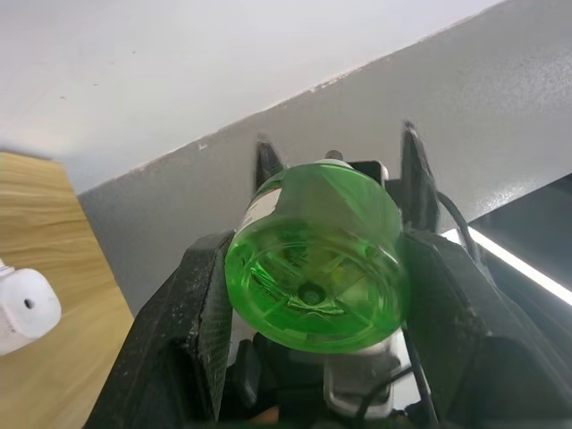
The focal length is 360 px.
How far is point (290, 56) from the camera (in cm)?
49.3
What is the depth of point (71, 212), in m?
0.458
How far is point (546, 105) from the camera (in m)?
0.749
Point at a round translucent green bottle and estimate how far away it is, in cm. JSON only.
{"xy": [316, 276], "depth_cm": 8.1}
